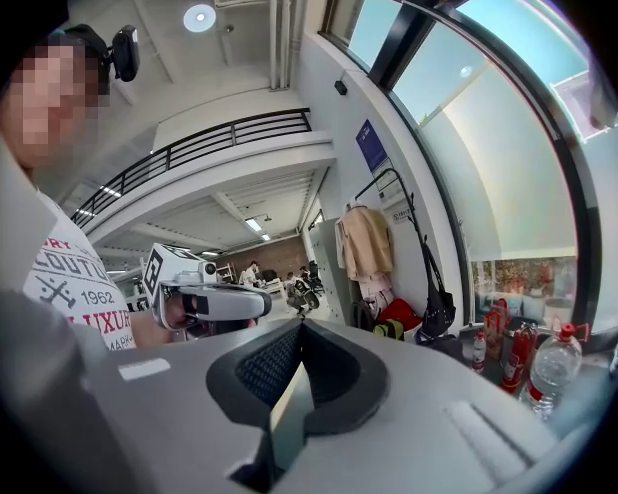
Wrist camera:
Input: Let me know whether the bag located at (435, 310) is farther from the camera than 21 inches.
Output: Yes.
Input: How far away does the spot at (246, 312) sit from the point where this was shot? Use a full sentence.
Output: Seen from the camera, the spot at (246, 312) lies at a depth of 5.8 inches.
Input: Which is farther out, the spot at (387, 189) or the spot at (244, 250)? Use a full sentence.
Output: Of the spot at (387, 189) and the spot at (244, 250), the more remote from the camera is the spot at (244, 250).
